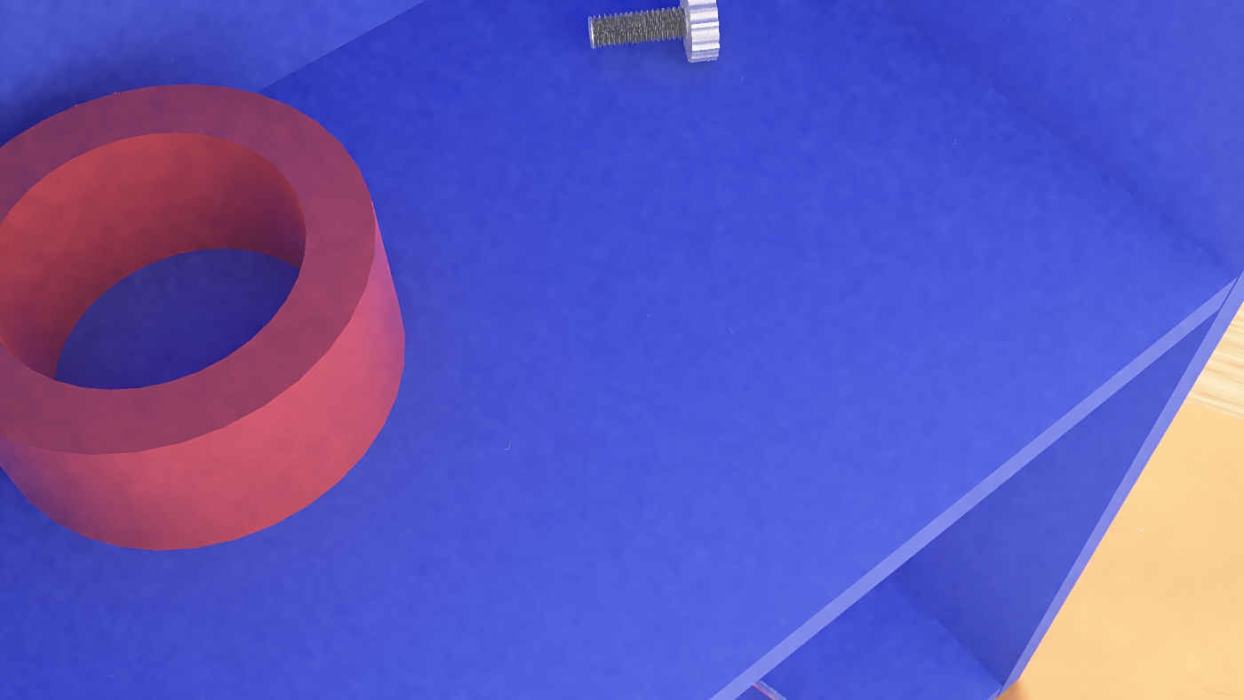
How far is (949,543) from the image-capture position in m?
0.618

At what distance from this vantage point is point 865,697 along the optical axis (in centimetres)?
65.2

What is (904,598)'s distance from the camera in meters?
0.678

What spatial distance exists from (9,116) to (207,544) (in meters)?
0.130

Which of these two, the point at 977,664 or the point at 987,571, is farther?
the point at 977,664

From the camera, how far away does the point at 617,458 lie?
0.362 metres

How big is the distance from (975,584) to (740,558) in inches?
11.97

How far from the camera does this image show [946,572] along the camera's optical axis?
2.086 ft

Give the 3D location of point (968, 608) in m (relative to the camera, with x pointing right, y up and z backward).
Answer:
(0.154, -0.115, -0.638)

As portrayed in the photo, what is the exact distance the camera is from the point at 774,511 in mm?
353

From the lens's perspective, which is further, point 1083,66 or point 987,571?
point 987,571

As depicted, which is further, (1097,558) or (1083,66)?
(1097,558)

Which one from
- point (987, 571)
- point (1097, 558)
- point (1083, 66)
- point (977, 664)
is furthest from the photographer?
point (1097, 558)

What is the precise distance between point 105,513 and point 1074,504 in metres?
0.339

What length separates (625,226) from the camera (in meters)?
0.403

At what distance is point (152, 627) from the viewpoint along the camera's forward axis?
34.0 cm

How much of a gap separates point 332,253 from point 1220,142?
226mm

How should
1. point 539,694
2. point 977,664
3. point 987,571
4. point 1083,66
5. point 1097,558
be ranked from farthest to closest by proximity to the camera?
1. point 1097,558
2. point 977,664
3. point 987,571
4. point 1083,66
5. point 539,694

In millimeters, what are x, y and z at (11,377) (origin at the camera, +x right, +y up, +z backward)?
(-137, -6, -322)

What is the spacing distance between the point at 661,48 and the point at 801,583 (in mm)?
180

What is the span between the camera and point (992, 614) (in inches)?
24.46

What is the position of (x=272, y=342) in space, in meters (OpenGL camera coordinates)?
(-0.079, 0.002, -0.326)

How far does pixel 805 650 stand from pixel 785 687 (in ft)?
0.066
